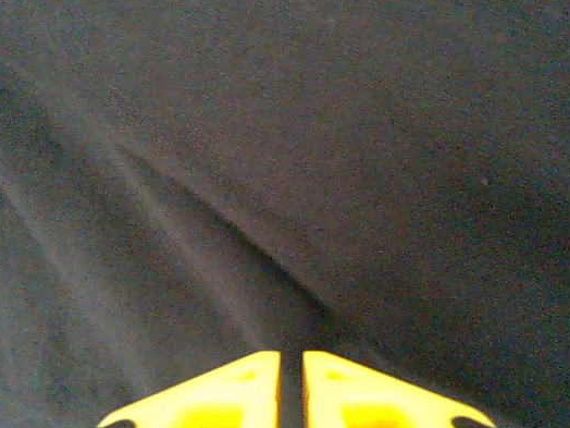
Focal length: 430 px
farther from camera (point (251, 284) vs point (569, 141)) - Point (251, 284).
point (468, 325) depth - 4 inches.
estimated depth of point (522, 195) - 4 inches.
